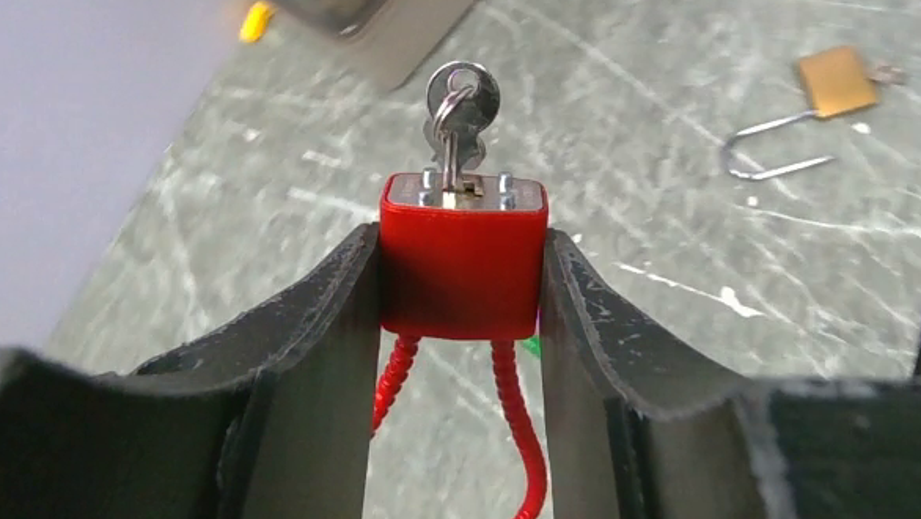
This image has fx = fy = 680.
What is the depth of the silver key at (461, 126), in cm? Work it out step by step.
True size ≈ 1.2 cm
Opposite edges: (425, 125), (484, 128)
Apparent size = √((484 - 425)² + (128 - 125)²) = 59 px
Depth = focal length × true size / apparent size = 680 × 1.2 / 59 = 13.8 cm
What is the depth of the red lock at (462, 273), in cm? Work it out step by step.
True size ≈ 3.3 cm
Opposite edges: (461, 339), (464, 178)
Apparent size = √((464 - 461)² + (339 - 178)²) = 161 px
Depth = focal length × true size / apparent size = 680 × 3.3 / 161 = 13.9 cm
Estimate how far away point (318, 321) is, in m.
0.091
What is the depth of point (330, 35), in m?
0.578
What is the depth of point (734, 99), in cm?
57.9
